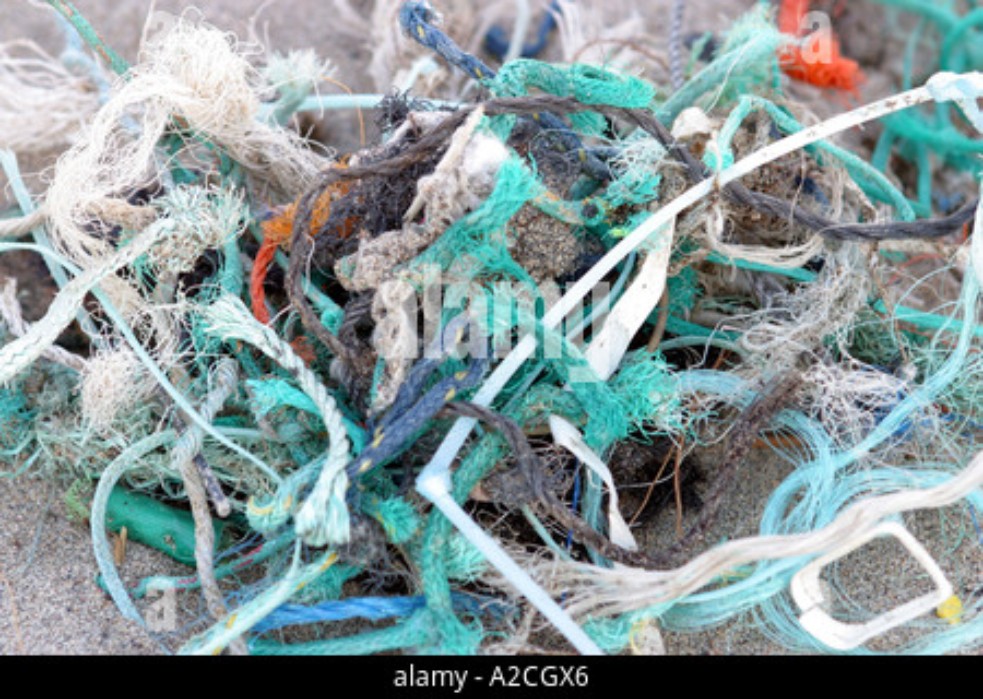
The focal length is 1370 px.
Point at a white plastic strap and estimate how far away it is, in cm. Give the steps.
Pixel: (877, 623)
Endpoints: (800, 617), (940, 569)
Size in pixels = √((940 - 800)² + (617 - 569)²) = 148 px
Real size ≈ 6.9 cm
Distance = focal length × real size / size in pixels = 1370 × 6.9 / 148 = 63.9 cm
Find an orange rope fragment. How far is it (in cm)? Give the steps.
Pixel: (282, 237)
Endpoints: (250, 300), (339, 182)
Size in pixels = √((339 - 250)² + (300 - 182)²) = 148 px
Real size ≈ 7.7 cm
Distance = focal length × real size / size in pixels = 1370 × 7.7 / 148 = 71.3 cm
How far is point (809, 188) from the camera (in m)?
0.746
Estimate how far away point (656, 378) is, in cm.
67.4
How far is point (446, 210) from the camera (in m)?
0.652
